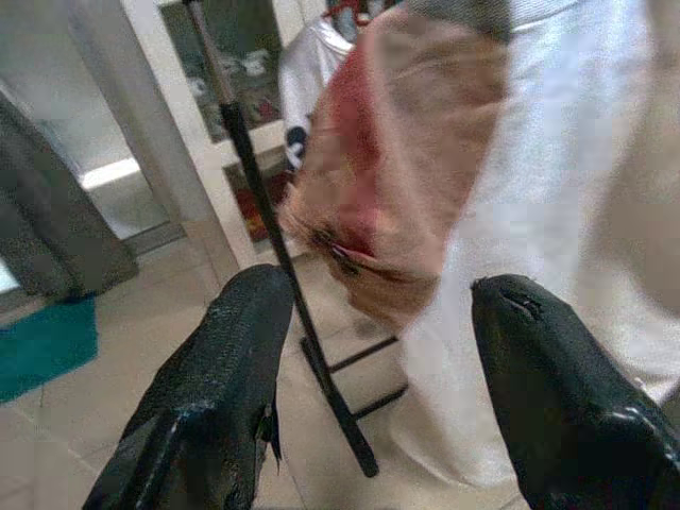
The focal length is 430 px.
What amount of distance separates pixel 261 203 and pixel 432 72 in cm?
50.4

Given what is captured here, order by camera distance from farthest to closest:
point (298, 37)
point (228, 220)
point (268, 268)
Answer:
point (228, 220) → point (298, 37) → point (268, 268)

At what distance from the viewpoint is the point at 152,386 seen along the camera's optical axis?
2.59 inches

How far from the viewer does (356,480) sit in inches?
33.54

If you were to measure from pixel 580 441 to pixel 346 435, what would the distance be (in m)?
0.896

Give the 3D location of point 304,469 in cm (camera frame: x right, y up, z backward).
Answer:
(-8.1, -43.5, -88.2)

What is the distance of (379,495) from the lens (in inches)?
32.55

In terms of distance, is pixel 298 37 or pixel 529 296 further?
pixel 298 37

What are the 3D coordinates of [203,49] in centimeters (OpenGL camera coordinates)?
(-16.5, 24.1, -50.6)

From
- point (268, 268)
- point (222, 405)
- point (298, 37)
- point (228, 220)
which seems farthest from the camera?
point (228, 220)

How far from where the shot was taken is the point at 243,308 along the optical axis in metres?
0.077

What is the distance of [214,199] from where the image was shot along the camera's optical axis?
1.083m

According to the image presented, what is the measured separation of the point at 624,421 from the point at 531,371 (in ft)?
0.051

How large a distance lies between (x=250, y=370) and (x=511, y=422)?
4.5cm

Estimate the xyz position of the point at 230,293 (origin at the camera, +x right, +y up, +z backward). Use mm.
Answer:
(-22, -7, -83)

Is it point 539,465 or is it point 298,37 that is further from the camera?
point 298,37

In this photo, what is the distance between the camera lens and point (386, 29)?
152 millimetres

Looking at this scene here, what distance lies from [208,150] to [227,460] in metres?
1.036

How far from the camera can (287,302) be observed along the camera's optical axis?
0.318 ft

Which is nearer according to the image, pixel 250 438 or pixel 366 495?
pixel 250 438

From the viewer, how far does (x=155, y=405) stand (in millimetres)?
60

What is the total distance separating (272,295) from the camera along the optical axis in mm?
86

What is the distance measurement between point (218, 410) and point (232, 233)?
1135 millimetres
